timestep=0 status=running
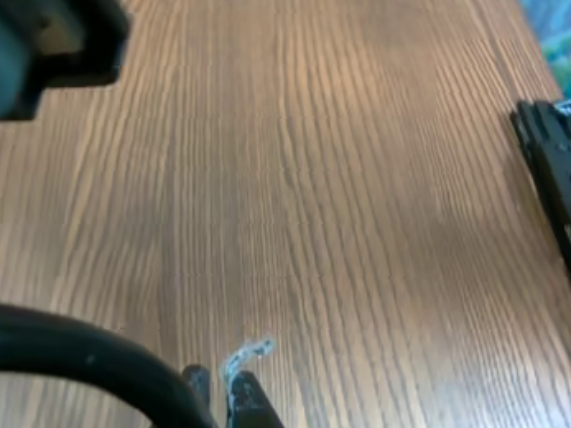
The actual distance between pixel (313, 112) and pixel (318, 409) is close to 246 millimetres.
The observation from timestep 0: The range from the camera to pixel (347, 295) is 377 millimetres.
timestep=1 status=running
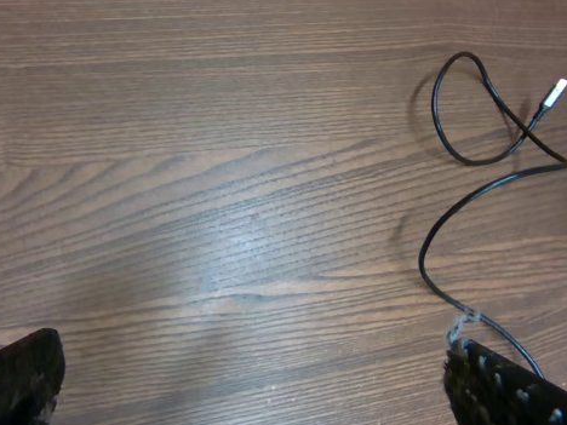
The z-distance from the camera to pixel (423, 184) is 394 millimetres.
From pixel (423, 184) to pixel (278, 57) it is 188 millimetres.
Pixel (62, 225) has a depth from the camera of 303 millimetres.
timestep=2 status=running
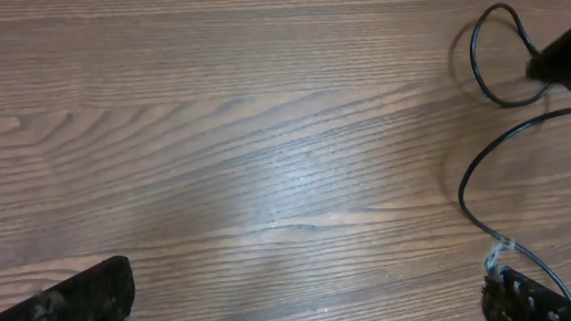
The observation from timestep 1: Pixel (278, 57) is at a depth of 382 millimetres.
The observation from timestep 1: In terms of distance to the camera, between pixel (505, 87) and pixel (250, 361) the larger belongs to pixel (505, 87).
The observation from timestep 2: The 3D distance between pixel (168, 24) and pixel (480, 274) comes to 391 millimetres.
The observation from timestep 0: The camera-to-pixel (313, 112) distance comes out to 466 millimetres.
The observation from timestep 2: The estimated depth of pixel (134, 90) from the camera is 335 millimetres.
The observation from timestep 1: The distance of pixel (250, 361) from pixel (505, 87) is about 396 millimetres.
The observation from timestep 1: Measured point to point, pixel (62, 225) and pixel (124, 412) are 152 millimetres apart.
